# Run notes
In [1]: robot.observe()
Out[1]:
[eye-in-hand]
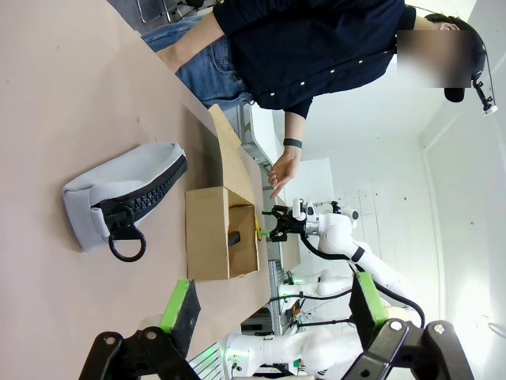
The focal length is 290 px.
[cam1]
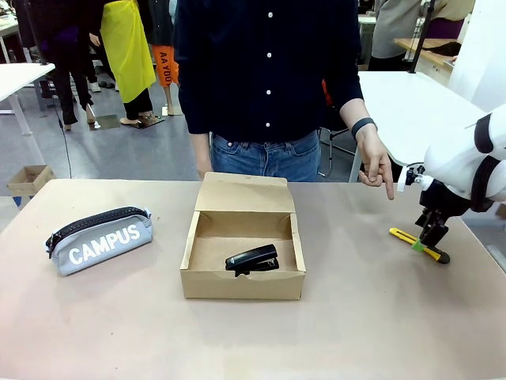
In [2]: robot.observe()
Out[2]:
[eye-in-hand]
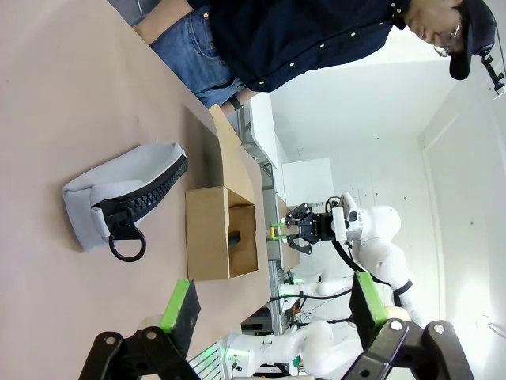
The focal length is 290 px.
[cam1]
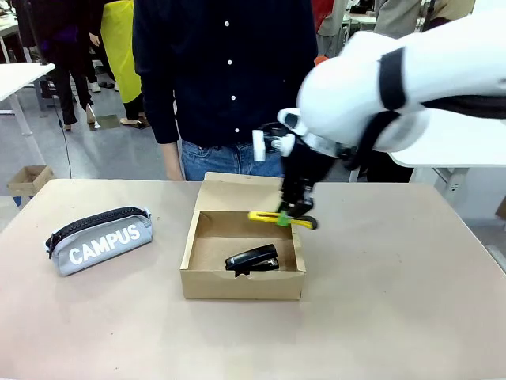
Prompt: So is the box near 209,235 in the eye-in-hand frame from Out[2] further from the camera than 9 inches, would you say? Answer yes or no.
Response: Yes

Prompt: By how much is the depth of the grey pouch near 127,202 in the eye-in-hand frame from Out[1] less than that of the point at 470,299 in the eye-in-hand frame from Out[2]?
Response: 73.9 inches

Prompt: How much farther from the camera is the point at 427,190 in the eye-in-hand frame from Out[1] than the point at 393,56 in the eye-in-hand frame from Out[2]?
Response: 50.2 inches

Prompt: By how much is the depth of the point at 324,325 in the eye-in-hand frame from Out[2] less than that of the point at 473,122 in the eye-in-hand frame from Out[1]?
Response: 37.4 inches

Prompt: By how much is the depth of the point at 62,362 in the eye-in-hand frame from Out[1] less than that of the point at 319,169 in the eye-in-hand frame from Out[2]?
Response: 84.9 inches

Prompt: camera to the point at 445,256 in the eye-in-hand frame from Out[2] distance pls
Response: Approx. 111.5 inches

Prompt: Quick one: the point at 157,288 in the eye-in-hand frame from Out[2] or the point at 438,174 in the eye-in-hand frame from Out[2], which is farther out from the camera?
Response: The point at 438,174 in the eye-in-hand frame from Out[2]

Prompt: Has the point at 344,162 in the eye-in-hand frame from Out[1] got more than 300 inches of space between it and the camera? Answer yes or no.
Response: No

